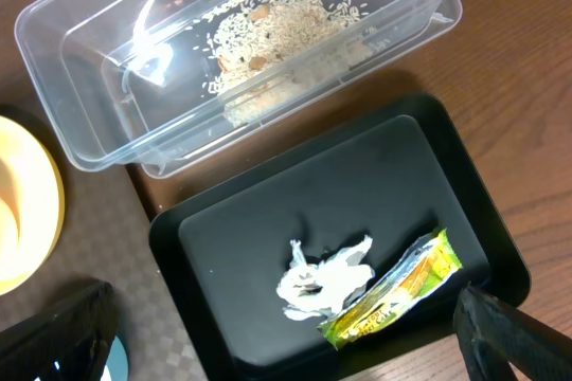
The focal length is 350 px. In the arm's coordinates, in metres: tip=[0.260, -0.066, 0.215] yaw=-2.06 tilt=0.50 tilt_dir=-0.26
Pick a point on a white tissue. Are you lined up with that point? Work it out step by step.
White tissue: pixel (319, 287)
Spot straight below the gripper: (312, 241)
Gap right in the picture ≈ 0.006 m
Gap up in the picture ≈ -0.040 m
Picture right, in the arm's axes = (cos(yaw), sin(yaw)) = (cos(-2.06), sin(-2.06)) = (-0.470, -0.883)
Picture up, in the arm's axes = (-sin(yaw), cos(yaw)) = (0.883, -0.470)
Move = gap right · picture right + gap up · picture up = 0.006 · (-0.470, -0.883) + (-0.040) · (0.883, -0.470) = (-0.038, 0.014) m
Goal = tip + move = (0.260, -0.066) + (-0.038, 0.014) = (0.222, -0.052) m
Distance to move = √((-0.038)² + 0.014²) = 0.040 m
Lined up (within 0.02 m)? 0.040 ≥ 0.02, so no
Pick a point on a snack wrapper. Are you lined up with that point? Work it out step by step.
Snack wrapper: pixel (429, 264)
Spot straight below the gripper: (312, 241)
Gap right in the picture ≈ 0.098 m
Gap up in the picture ≈ -0.016 m
Picture right, in the arm's axes = (cos(yaw), sin(yaw)) = (cos(-2.06), sin(-2.06)) = (-0.470, -0.883)
Picture up, in the arm's axes = (-sin(yaw), cos(yaw)) = (0.883, -0.470)
Move = gap right · picture right + gap up · picture up = 0.098 · (-0.470, -0.883) + (-0.016) · (0.883, -0.470) = (-0.060, -0.079) m
Goal = tip + move = (0.260, -0.066) + (-0.060, -0.079) = (0.200, -0.145) m
Distance to move = √((-0.060)² + (-0.079)²) = 0.099 m
Lined up (within 0.02 m)? 0.099 ≥ 0.02, so no
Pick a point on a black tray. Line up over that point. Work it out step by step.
Black tray: pixel (380, 179)
Spot straight below the gripper: (312, 241)
Gap right in the picture ≈ 0.061 m
Gap up in the picture ≈ 0.056 m
Picture right, in the arm's axes = (cos(yaw), sin(yaw)) = (cos(-2.06), sin(-2.06)) = (-0.470, -0.883)
Picture up, in the arm's axes = (-sin(yaw), cos(yaw)) = (0.883, -0.470)
Move = gap right · picture right + gap up · picture up = 0.061 · (-0.470, -0.883) + 0.056 · (0.883, -0.470) = (0.021, -0.080) m
Goal = tip + move = (0.260, -0.066) + (0.021, -0.080) = (0.281, -0.146) m
Distance to move = √(0.021² + (-0.080)²) = 0.083 m
Lined up to begin with (within 0.02 m)? 0.083 ≥ 0.02, so no
